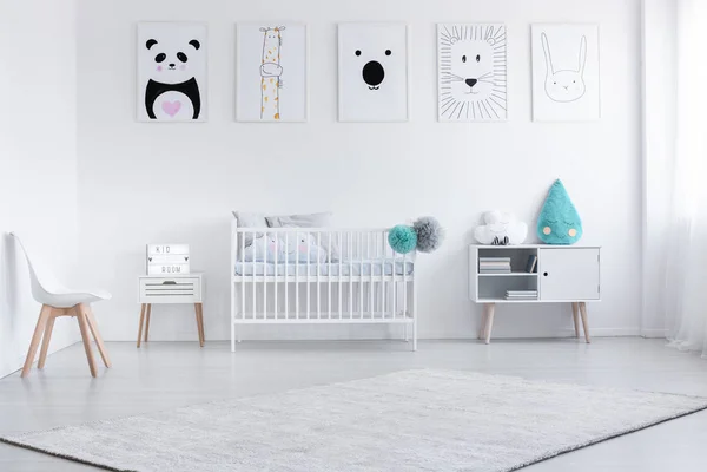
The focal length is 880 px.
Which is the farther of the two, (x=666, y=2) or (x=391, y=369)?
(x=666, y=2)

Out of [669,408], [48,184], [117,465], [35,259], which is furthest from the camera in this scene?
[48,184]

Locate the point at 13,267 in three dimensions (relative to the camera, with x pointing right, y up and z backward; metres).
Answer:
(-1.65, -0.15, -4.29)

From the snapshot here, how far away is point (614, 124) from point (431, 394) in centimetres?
295

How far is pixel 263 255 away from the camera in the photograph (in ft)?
16.8

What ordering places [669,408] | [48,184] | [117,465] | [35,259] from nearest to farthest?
[117,465]
[669,408]
[35,259]
[48,184]

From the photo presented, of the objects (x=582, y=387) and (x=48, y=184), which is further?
(x=48, y=184)

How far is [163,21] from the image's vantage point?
18.3 feet

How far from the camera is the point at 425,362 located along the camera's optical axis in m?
4.51

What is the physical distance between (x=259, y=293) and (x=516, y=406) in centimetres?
264

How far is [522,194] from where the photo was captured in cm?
569

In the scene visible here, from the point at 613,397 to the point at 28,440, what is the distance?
212 cm

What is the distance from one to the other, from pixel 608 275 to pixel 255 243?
231 cm

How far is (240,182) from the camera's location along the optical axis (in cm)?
561

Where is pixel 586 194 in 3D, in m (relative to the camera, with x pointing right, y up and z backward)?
(1.50, 0.27, -5.71)

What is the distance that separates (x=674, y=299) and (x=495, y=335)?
3.72 feet

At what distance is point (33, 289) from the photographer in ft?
13.4

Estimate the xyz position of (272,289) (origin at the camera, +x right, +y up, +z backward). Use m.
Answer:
(-0.51, -0.34, -5.59)

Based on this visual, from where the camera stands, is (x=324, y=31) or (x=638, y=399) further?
(x=324, y=31)

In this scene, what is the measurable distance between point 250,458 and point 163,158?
3.44m

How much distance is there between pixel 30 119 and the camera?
4.59 meters

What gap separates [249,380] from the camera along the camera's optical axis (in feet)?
12.9

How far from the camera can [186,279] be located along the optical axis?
5219 mm
